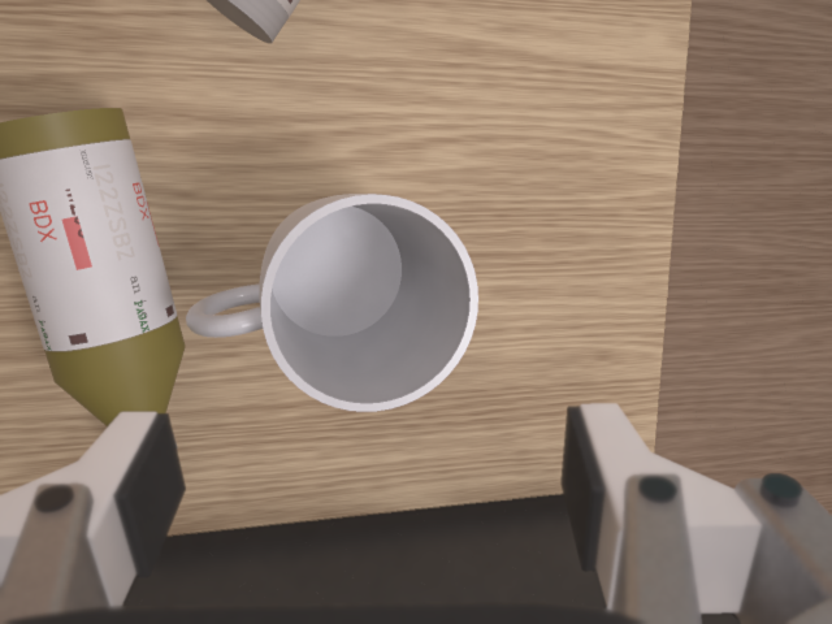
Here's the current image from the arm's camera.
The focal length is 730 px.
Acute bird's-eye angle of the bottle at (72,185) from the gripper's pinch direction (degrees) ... 81
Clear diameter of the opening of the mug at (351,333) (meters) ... 0.09
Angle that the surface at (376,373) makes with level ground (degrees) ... 87
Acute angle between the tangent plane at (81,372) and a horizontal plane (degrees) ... 24
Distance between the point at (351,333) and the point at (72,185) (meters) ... 0.17
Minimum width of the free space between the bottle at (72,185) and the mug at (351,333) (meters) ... 0.01
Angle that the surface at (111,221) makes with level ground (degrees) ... 33
